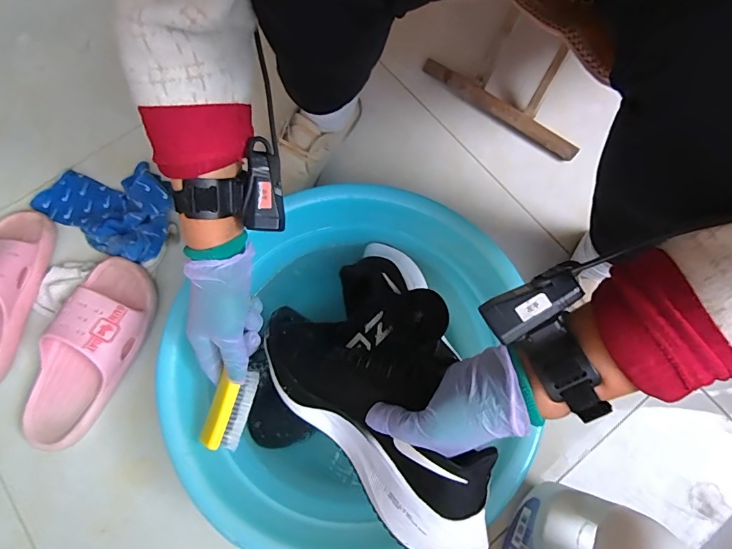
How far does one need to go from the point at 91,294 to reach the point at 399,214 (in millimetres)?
420

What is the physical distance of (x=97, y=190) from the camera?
0.669 metres

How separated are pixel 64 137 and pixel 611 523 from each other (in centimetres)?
90.6

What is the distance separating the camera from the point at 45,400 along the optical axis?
0.559m

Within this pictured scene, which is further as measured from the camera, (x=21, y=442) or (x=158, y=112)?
(x=21, y=442)

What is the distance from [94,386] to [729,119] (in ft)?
2.241

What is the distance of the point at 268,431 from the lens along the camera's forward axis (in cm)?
53.2

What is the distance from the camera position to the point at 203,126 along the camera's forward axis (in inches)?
14.01

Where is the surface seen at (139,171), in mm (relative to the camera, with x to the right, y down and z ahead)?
(-342, -155, 650)

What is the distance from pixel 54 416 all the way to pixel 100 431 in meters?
0.060

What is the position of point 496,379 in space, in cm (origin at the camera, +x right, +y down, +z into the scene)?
(9.8, 7.9, 32.7)

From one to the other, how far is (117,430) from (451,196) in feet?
1.878

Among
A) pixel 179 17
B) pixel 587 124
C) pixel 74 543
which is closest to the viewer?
pixel 179 17

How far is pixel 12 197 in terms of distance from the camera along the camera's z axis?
2.264 feet

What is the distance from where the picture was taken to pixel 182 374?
0.473 meters

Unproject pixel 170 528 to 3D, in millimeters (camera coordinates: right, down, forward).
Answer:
(-248, 322, 546)

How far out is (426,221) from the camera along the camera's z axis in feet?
1.760

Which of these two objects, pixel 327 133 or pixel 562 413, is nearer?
pixel 562 413

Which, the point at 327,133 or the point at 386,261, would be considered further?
the point at 327,133

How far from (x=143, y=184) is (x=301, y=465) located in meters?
0.449

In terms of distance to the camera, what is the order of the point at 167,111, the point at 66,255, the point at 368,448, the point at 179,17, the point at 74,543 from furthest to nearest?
the point at 66,255
the point at 74,543
the point at 368,448
the point at 167,111
the point at 179,17

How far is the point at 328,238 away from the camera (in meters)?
0.571

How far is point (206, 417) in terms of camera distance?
0.472m
